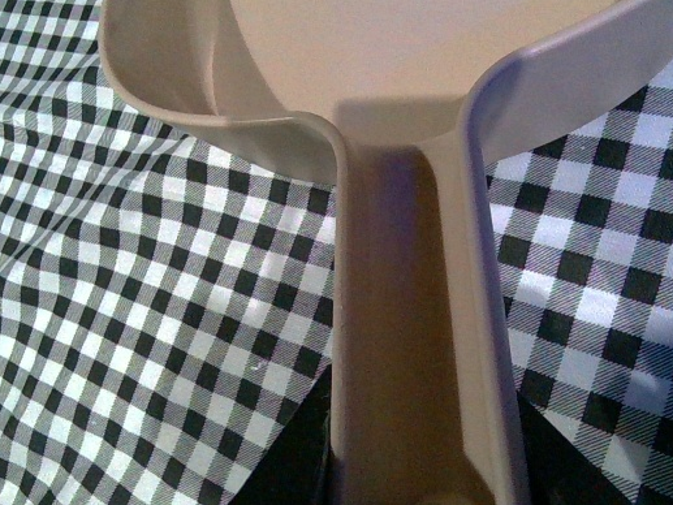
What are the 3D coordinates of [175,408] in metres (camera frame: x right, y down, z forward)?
(-0.068, 0.066, 0.220)

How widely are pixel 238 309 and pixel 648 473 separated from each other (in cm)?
15.7

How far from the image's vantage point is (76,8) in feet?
1.082

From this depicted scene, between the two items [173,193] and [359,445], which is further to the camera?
[173,193]

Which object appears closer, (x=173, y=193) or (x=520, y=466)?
(x=520, y=466)

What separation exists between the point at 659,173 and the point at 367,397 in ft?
0.448

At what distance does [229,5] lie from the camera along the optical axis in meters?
0.223

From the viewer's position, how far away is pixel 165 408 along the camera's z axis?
0.222 meters

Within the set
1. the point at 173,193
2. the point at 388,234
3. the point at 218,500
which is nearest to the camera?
the point at 388,234

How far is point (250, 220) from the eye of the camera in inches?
8.94

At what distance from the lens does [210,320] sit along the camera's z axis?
0.732 feet

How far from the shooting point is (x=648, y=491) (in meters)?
0.145

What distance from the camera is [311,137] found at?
0.361 ft

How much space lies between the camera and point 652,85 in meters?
0.170

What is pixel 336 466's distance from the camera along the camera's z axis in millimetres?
74

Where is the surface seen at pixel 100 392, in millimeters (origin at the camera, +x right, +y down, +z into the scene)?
(-108, 64, 241)

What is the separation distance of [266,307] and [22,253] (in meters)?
0.158

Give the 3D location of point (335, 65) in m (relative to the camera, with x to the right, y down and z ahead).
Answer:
(0.000, -0.070, 0.198)

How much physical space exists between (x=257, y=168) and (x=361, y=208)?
0.140 metres

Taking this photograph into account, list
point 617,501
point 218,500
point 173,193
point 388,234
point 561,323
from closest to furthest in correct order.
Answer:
1. point 617,501
2. point 388,234
3. point 561,323
4. point 218,500
5. point 173,193

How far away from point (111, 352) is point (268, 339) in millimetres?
85
